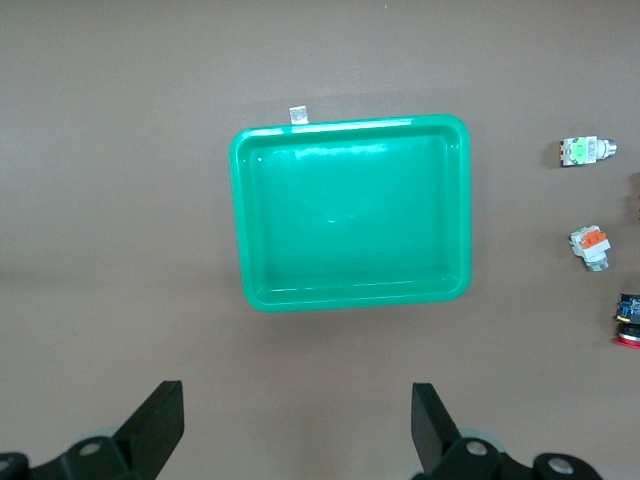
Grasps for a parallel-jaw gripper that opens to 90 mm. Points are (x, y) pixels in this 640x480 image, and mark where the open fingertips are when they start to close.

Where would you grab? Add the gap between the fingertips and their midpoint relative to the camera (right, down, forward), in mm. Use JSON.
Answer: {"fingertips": [[567, 263], [602, 222]], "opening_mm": 77, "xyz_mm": [389, -2, 571]}

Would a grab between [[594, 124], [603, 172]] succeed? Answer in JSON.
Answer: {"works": true}

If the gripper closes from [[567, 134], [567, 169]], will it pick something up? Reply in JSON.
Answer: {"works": true}

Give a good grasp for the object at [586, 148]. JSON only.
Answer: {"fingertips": [[583, 170], [584, 130]]}

